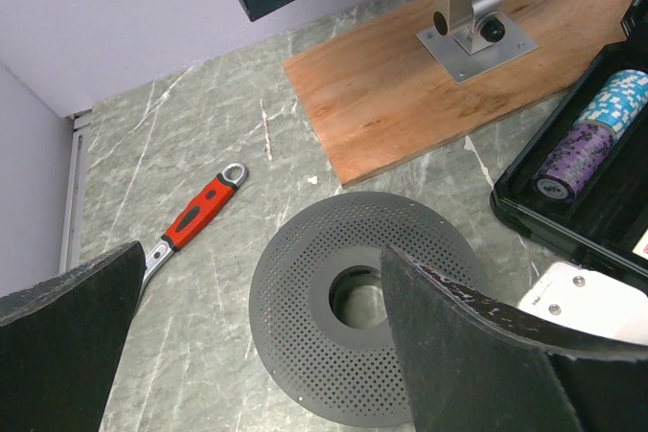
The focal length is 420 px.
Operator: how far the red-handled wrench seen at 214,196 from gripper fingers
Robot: 36.6 cm
